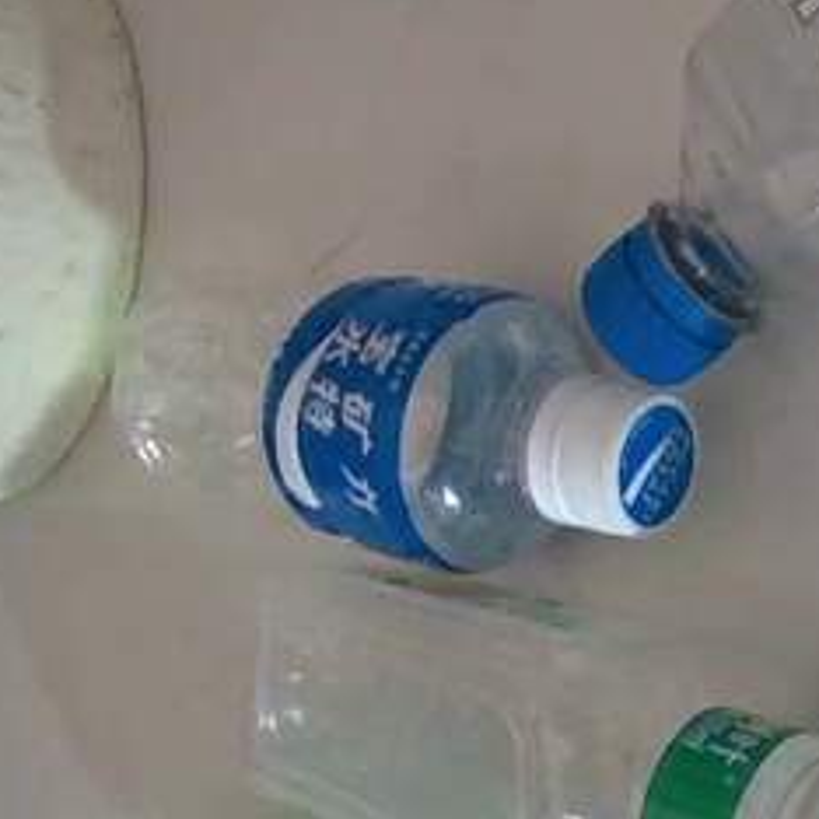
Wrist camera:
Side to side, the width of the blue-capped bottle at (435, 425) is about 2.4 in.
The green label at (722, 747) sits 9.8 in from the camera.
